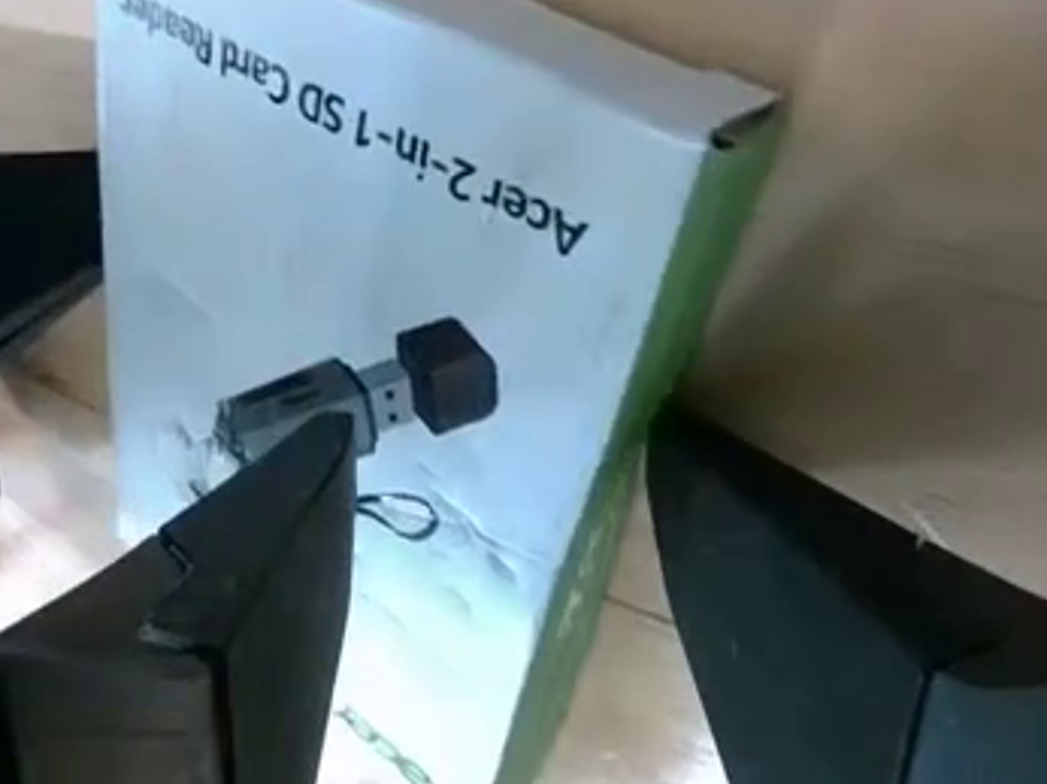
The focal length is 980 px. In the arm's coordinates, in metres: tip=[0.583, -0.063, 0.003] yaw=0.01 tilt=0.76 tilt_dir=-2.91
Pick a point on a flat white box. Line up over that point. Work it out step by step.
Flat white box: pixel (367, 258)
Spot straight below the gripper: (527, 463)
Error right in the image ≈ -0.012 m
Error up in the image ≈ 0.026 m
Image right, in the arm's axes = (cos(yaw), sin(yaw)) = (cos(0.01), sin(0.01)) = (1.000, 0.010)
Image up, in the arm's axes = (-sin(yaw), cos(yaw)) = (-0.010, 1.000)
Move = error right * image right + error up * image up = -0.012 * (1.000, 0.010) + 0.026 * (-0.010, 1.000) = (-0.012, 0.026) m
Goal = tip + move = (0.583, -0.063) + (-0.012, 0.026) = (0.571, -0.037) m
Length of the move = sqrt((-0.012)^2 + 0.026^2) = 0.029 m
Already lined up (within 0.02 m)? 0.029 >= 0.02, so no
